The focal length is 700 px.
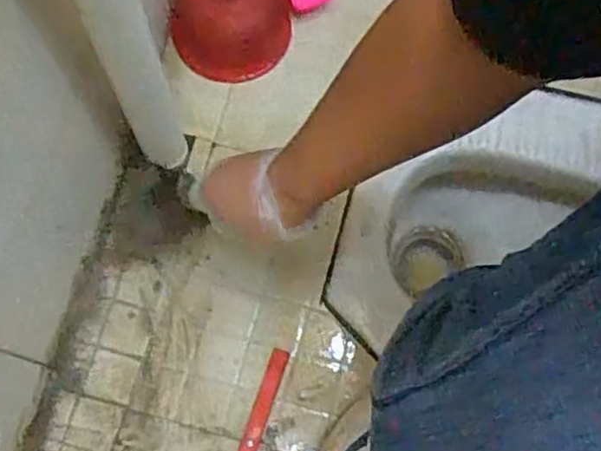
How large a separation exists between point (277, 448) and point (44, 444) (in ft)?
0.738

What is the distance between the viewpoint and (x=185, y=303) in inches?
27.80

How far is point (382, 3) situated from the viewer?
0.800 m

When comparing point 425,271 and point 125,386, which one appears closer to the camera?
point 125,386

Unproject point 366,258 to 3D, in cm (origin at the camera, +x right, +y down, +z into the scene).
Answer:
(6.8, 3.5, 71.8)

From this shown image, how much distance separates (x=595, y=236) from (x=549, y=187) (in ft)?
1.489

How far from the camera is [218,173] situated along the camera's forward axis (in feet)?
1.996

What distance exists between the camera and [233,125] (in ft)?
2.487

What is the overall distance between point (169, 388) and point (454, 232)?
0.384 metres

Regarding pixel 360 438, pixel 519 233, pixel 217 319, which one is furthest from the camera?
pixel 519 233

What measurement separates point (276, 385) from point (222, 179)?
0.721ft

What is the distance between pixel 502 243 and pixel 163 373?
0.414 m

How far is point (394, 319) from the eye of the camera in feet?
2.317

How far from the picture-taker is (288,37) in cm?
77.7

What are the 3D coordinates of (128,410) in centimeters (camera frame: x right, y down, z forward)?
(-16.9, 18.3, 67.8)

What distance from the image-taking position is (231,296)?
2.333 ft

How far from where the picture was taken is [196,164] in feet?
2.475

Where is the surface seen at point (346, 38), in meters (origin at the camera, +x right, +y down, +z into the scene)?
(0.052, -0.209, 0.788)

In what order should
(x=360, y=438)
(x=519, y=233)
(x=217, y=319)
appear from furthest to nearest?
(x=519, y=233)
(x=217, y=319)
(x=360, y=438)

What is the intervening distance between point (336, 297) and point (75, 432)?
0.289 metres

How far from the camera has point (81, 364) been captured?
688mm

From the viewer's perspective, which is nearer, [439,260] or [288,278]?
[288,278]

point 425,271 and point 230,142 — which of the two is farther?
point 425,271
